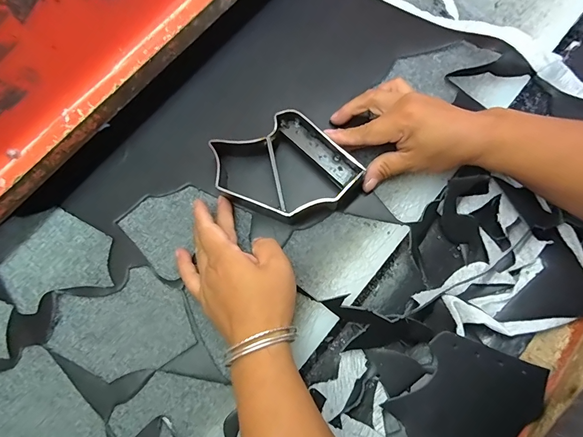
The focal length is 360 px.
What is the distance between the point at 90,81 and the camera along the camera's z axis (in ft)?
1.117

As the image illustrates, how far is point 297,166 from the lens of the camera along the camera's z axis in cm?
38.7

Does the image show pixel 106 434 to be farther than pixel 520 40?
No

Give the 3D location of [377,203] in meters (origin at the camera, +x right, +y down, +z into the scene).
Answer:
(0.088, -0.016, 0.368)

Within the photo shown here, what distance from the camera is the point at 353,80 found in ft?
1.464

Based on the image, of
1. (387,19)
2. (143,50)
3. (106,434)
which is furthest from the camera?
(387,19)

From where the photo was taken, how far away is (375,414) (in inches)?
13.29

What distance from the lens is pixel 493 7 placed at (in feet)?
1.418

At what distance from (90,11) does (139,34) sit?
54 mm

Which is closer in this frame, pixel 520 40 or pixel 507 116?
pixel 507 116

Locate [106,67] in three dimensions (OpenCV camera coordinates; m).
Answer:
(-0.176, -0.143, 0.344)

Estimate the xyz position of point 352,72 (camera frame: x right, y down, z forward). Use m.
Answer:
(0.076, -0.181, 0.448)

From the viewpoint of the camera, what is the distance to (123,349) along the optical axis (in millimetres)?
341

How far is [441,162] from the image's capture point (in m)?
0.334

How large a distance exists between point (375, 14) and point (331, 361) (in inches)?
16.04

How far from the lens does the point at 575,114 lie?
0.422 metres

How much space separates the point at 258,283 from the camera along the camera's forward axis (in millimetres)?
293

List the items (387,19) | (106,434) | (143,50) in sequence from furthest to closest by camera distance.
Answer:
(387,19) → (143,50) → (106,434)

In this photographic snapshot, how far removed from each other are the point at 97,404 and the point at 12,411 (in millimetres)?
79

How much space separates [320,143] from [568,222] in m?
0.258

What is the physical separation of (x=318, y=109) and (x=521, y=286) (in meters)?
0.293

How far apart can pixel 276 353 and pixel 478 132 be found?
25.7 centimetres
